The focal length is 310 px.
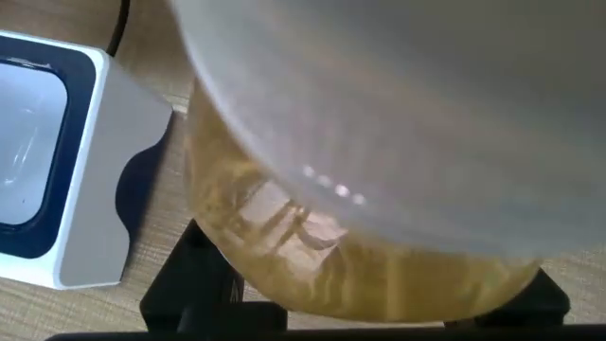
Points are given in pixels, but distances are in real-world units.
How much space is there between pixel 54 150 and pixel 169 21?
12.7 cm

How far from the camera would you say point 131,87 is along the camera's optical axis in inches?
5.61

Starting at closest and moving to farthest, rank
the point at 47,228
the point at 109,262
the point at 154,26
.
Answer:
the point at 47,228 → the point at 109,262 → the point at 154,26

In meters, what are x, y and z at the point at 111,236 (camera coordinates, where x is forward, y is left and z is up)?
(0.147, 0.092, -0.032)

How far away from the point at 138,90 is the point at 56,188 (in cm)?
5.6

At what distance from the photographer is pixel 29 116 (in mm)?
135

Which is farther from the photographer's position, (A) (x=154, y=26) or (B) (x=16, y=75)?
(A) (x=154, y=26)

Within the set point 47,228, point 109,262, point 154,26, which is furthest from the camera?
point 154,26

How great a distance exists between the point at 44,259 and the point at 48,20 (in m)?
0.189

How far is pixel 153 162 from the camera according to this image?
0.173 m

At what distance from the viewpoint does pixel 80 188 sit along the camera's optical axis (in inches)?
4.96

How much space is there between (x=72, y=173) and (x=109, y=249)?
0.144 feet

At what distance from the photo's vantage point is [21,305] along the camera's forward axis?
17.6 centimetres

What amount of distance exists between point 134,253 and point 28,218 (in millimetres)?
62

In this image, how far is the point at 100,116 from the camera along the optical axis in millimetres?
130

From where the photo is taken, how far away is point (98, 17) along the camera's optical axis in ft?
0.720

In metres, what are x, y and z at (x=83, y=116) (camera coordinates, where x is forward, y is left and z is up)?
(0.127, 0.090, 0.022)

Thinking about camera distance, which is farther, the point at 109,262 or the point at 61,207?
the point at 109,262

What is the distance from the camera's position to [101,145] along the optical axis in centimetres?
13.3

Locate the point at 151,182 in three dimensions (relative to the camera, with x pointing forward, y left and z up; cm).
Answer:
(17.5, 8.6, -0.7)

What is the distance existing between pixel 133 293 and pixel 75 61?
126 mm

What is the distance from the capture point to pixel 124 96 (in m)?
0.140

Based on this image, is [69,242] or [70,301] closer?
[69,242]
